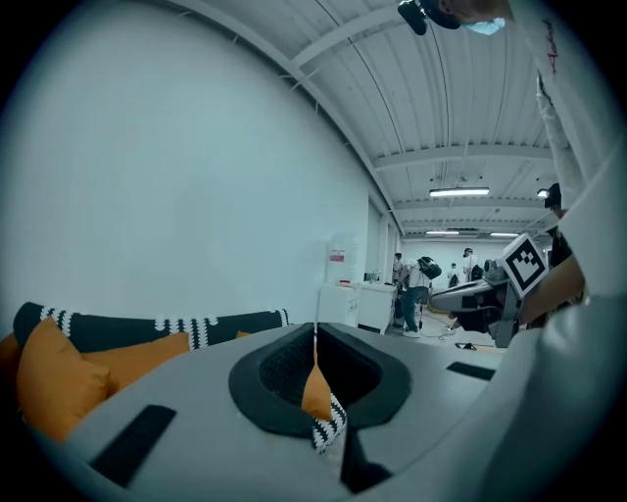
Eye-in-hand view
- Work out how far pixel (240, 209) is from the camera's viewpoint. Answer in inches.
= 31.7
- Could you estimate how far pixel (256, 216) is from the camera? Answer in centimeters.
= 89.1
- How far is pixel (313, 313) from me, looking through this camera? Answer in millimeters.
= 1329
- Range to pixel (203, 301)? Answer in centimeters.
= 63.9
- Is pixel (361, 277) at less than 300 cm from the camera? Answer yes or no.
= yes
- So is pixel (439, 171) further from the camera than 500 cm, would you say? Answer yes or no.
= no
